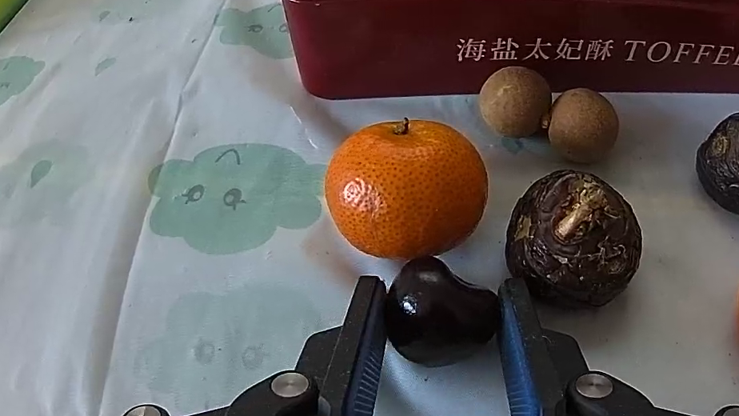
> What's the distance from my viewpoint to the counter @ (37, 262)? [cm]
About 12.9 centimetres
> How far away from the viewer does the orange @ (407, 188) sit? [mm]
About 117 millimetres
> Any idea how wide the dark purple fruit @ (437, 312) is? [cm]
About 2.6 centimetres
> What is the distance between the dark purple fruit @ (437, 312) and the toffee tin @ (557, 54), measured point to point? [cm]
About 10.3 centimetres
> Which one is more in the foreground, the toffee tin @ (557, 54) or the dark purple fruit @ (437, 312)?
The dark purple fruit
